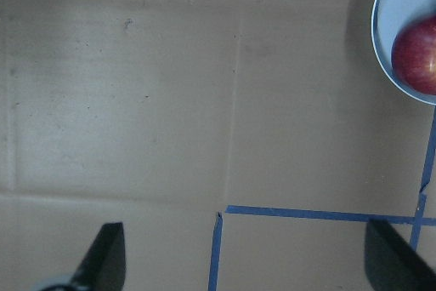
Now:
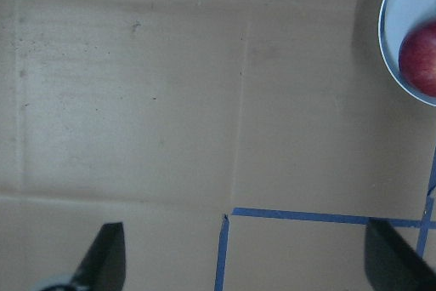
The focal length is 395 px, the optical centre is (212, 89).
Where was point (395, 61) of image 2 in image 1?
[388, 59]
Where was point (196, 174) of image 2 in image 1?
[190, 173]
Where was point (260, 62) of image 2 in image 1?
[253, 60]
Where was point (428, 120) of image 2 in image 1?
[421, 117]
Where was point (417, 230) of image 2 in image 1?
[410, 226]
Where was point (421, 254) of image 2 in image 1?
[417, 252]
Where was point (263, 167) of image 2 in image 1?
[257, 164]
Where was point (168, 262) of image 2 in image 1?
[162, 260]
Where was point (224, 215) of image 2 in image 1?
[218, 213]
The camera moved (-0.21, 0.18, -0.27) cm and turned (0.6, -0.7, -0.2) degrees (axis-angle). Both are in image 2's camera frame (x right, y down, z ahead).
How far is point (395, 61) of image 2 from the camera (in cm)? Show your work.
In image 1: (388, 59)
Lens distortion: small
Corrected for the turn = (388, 59) rotated by (-0.6, 0.7, 0.2) degrees = (394, 64)
Disparity in y = 64 - 61 = 3 px, too small to triangulate
Depth by eye ≈ 42.0 cm
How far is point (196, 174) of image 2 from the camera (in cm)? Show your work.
In image 1: (190, 173)
Lens distortion: small
Corrected for the turn = (190, 173) rotated by (-0.6, 0.7, 0.2) degrees = (194, 177)
Disparity in y = 177 - 174 = 3 px, too small to triangulate
Depth by eye ≈ 45.7 cm
